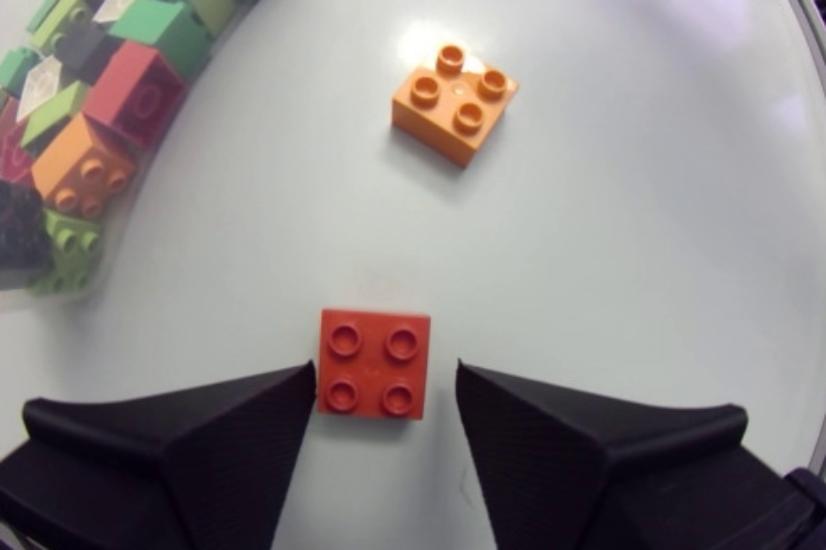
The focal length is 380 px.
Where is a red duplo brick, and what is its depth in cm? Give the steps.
Pixel: (374, 362)
Edges: (317, 361), (426, 368)
Apparent size = √((426 - 317)² + (368 - 361)²) = 109 px
Physical size ≈ 3.2 cm
Depth = focal length · physical size / apparent size = 380 · 3.2 / 109 = 11.2 cm
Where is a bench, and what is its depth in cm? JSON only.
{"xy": [621, 199], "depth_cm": 12.9}
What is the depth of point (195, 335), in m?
0.127
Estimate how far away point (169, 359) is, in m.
0.126
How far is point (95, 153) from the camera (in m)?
0.096
